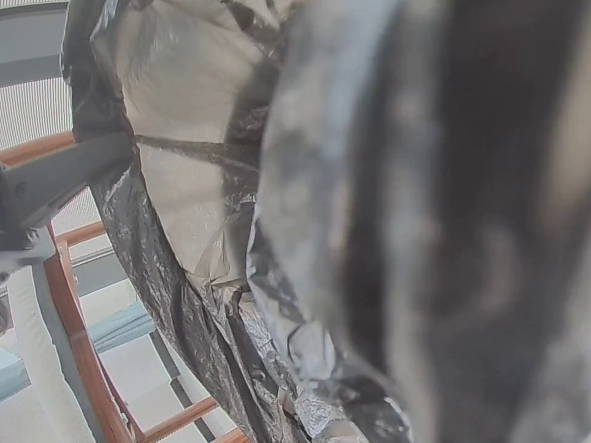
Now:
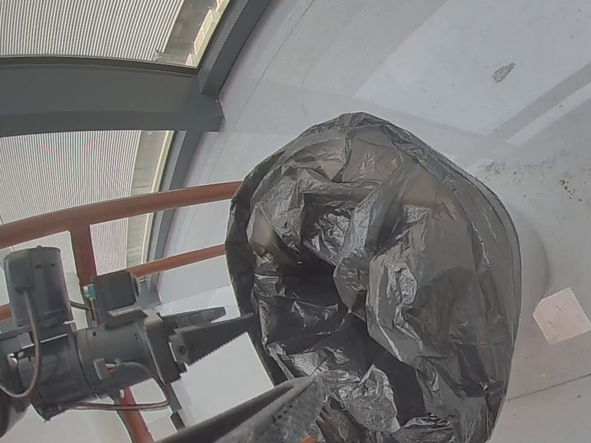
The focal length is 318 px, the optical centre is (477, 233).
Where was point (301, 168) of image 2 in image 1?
moved
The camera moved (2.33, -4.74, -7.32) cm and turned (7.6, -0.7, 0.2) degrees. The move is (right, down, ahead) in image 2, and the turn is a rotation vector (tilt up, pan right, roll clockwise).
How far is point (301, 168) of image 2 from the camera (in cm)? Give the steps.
Match in image 1: it moved, so can't triangulate
Depth by eye ≈ 16.9 cm
